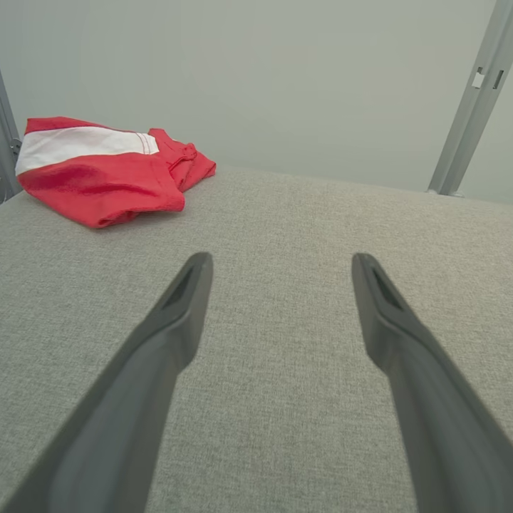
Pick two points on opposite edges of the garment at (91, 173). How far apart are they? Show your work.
Real size ≈ 17.7 cm
Edges: (16, 164), (191, 186)
Apparent size = √((191 - 16)² + (186 - 164)²) = 176 px
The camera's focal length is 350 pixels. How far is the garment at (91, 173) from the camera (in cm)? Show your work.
Depth = focal length × real size / apparent size = 350 × 17.7 / 176 = 35.2 cm
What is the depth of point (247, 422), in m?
0.193
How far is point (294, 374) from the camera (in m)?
0.217
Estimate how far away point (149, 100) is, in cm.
72.6
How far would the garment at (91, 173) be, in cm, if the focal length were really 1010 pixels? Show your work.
Depth = focal length × real size / apparent size = 1010 × 17.7 / 176 = 101.6 cm
